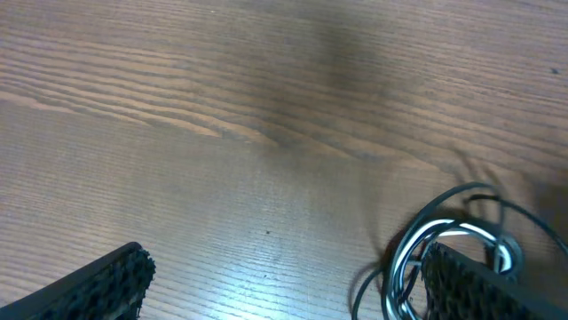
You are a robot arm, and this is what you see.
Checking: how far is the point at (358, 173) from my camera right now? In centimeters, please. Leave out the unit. 28.1
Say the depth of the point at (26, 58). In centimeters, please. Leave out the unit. 31.0
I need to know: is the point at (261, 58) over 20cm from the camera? yes
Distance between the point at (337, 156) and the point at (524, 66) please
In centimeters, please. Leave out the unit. 21.3
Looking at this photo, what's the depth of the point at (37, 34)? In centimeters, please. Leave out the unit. 31.3
